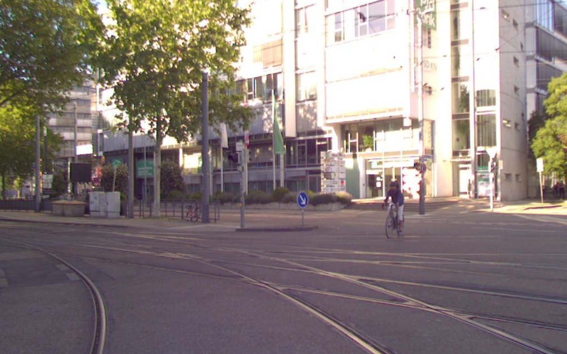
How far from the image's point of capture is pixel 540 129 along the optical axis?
162ft

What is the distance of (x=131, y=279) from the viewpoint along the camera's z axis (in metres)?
10.9

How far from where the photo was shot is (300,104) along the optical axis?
55455 mm

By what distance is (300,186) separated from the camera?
54.5m

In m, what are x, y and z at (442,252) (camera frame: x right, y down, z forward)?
(4.46, 2.05, 15.40)

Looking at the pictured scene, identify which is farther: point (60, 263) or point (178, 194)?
point (178, 194)

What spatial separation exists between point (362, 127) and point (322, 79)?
6213mm

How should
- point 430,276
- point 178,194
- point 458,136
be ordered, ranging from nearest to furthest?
point 430,276, point 458,136, point 178,194

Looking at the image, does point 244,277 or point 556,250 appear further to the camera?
point 556,250

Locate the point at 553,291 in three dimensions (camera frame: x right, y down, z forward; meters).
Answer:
(4.37, 1.80, 8.82)

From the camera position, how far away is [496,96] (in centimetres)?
4331

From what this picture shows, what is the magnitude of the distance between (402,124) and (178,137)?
2343cm

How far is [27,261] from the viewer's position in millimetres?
14427

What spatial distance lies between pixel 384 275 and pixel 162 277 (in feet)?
14.6

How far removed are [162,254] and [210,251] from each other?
139 centimetres

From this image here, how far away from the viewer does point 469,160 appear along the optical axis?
156ft

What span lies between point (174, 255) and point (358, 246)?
5.90 m

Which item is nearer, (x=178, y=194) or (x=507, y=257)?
(x=507, y=257)

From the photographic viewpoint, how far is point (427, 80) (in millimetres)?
44727

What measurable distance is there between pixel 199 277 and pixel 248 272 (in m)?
1.13

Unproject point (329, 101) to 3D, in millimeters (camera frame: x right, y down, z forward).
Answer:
(4141, -6586, 49433)

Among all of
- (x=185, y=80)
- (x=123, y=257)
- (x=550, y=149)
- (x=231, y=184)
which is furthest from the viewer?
(x=231, y=184)

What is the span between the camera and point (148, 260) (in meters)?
14.9
